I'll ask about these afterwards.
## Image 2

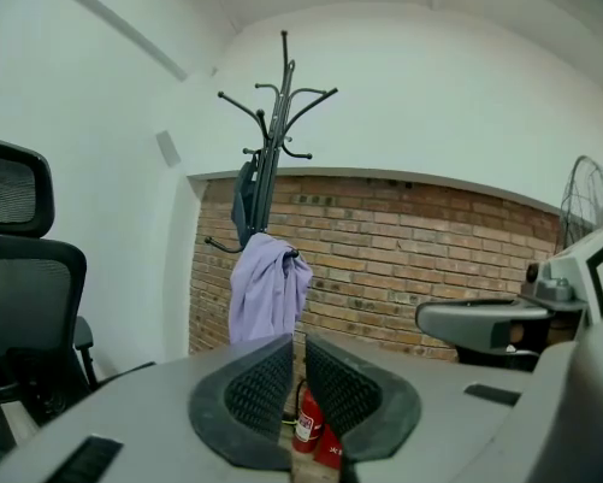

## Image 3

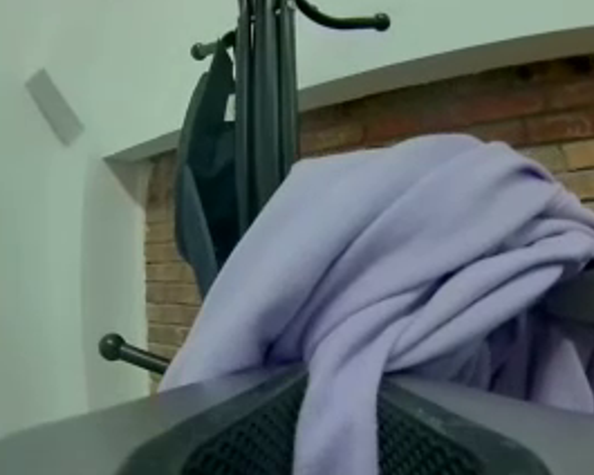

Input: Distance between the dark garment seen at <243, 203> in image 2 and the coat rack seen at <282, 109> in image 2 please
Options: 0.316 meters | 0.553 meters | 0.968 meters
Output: 0.316 meters
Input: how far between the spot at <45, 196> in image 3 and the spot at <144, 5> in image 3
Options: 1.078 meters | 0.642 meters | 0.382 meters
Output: 0.642 meters
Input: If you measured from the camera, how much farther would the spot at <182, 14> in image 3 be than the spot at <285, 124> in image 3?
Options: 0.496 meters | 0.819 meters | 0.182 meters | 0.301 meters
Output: 0.496 meters
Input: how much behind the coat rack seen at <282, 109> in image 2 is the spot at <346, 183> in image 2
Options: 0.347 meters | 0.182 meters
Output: 0.347 meters
